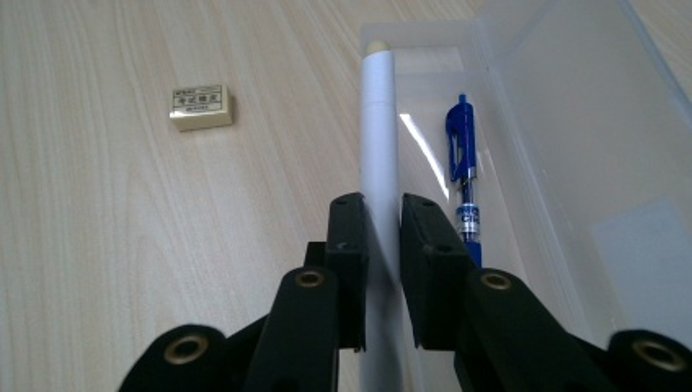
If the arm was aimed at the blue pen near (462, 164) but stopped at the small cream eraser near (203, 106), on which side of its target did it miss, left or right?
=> left
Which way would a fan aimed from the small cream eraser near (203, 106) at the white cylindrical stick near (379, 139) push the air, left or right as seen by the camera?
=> right
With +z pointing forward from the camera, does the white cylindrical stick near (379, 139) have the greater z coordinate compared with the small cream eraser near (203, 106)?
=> no
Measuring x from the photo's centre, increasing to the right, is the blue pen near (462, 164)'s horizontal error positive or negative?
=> positive
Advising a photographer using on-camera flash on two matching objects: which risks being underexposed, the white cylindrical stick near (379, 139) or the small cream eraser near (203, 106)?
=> the small cream eraser
